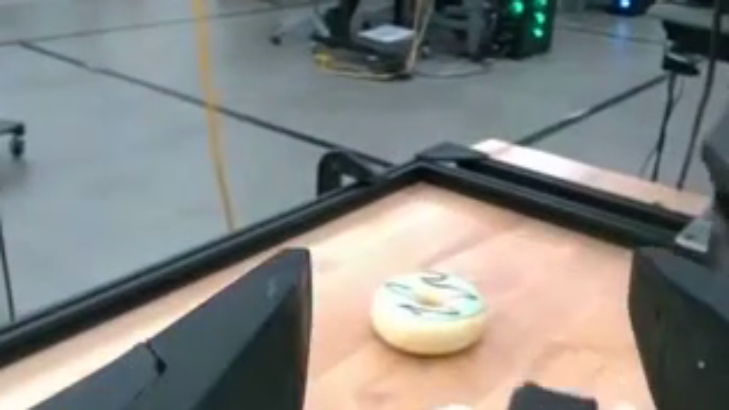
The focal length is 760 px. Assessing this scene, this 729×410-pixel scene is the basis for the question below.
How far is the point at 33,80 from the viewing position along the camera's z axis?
411.5 cm

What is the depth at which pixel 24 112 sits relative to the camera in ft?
11.87

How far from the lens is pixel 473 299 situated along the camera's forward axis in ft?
1.80

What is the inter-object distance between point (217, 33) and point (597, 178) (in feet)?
15.34

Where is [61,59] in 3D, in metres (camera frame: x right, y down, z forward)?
(-1.790, -0.868, 4.488)

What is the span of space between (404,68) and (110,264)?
8.034 feet

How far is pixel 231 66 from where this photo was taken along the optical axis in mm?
4464

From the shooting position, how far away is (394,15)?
469.1 centimetres

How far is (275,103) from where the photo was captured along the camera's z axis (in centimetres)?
379.9

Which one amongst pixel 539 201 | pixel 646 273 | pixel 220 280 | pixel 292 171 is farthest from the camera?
pixel 292 171

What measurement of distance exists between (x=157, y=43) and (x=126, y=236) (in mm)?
2711

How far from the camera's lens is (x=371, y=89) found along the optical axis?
4062 millimetres

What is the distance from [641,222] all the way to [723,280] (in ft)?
2.12

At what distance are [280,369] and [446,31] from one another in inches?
197.46

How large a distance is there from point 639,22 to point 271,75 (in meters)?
3.17

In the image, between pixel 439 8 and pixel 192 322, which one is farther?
pixel 439 8

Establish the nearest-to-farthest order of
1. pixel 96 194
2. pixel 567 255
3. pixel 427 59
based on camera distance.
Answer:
1. pixel 567 255
2. pixel 96 194
3. pixel 427 59

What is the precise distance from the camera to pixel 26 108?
365.4 cm

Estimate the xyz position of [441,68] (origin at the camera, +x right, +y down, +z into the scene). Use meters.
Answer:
(0.469, -0.831, 4.525)

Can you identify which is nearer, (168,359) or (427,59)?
(168,359)

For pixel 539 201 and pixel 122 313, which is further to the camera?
pixel 539 201

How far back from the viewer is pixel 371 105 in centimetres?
379.0

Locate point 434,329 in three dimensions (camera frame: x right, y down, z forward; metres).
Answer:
(0.048, 0.083, 0.519)
